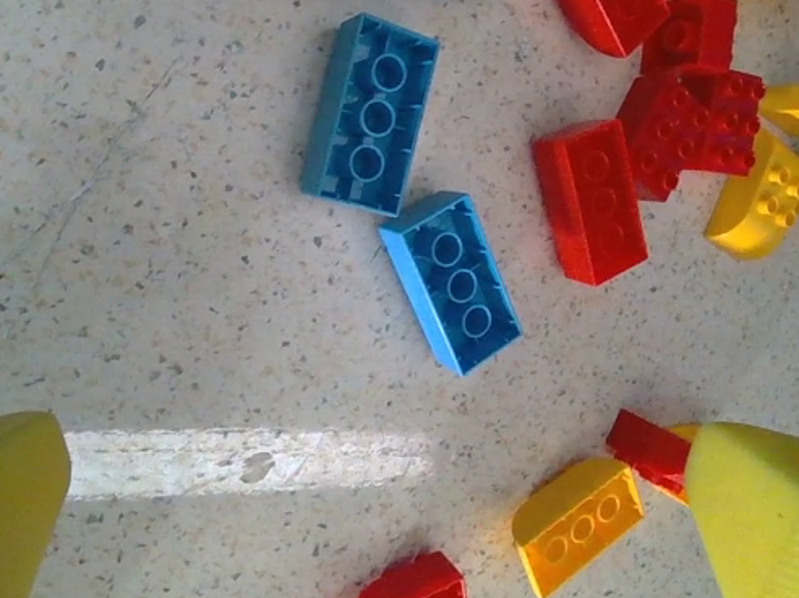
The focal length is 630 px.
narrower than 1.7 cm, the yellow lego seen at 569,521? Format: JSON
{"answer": false}
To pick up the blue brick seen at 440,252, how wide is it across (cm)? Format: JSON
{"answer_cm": 3.5}
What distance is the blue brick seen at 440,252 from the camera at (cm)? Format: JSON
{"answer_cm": 24.0}
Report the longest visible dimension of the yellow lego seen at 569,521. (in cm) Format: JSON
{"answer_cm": 6.5}
